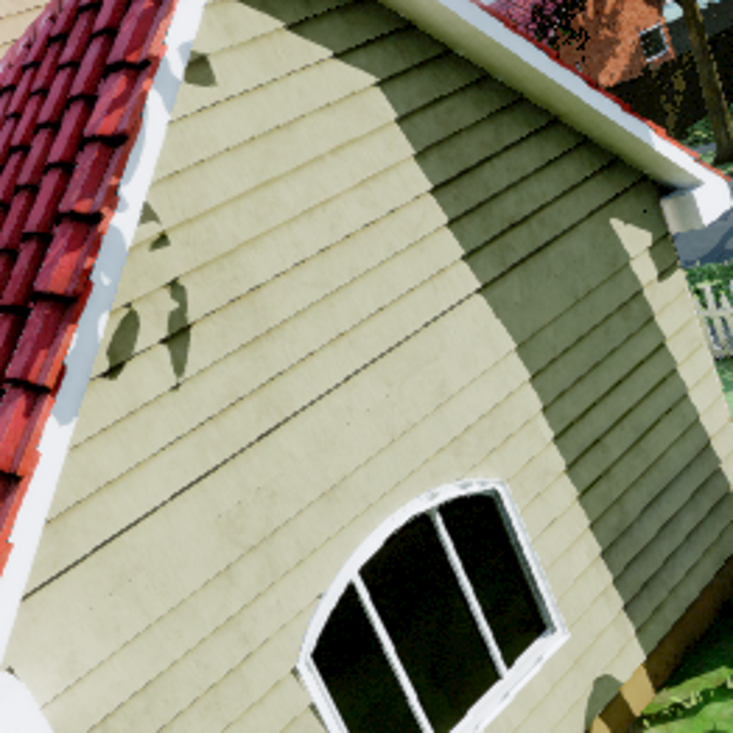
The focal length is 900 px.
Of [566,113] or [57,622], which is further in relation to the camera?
[566,113]

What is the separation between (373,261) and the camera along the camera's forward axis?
5.60m

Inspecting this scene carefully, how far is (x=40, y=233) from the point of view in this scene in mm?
4673

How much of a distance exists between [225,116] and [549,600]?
3972 millimetres

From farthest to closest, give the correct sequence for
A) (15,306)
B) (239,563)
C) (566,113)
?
(566,113)
(239,563)
(15,306)

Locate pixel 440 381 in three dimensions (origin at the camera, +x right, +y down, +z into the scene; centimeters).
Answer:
(46, 10, 588)

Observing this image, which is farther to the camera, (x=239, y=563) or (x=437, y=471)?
(x=437, y=471)

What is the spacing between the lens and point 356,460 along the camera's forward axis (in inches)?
213

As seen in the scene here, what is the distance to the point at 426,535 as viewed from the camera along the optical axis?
19.1 ft

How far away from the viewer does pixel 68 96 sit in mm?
4950

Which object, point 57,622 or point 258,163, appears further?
point 258,163

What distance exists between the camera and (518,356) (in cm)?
637

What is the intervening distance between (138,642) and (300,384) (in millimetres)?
1688

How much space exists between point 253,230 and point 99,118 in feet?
3.47

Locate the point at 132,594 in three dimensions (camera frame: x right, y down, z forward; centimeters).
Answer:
(-121, 117, 446)

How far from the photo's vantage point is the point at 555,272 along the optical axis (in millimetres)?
6670

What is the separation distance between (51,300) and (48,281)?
0.10m

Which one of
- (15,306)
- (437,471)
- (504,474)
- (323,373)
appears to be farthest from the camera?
(504,474)

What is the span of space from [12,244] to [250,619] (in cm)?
255

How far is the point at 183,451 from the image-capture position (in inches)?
185

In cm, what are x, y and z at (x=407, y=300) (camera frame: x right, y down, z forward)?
(23, -42, 577)

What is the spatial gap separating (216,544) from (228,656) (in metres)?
0.61

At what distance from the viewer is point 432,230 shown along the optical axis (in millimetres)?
5918
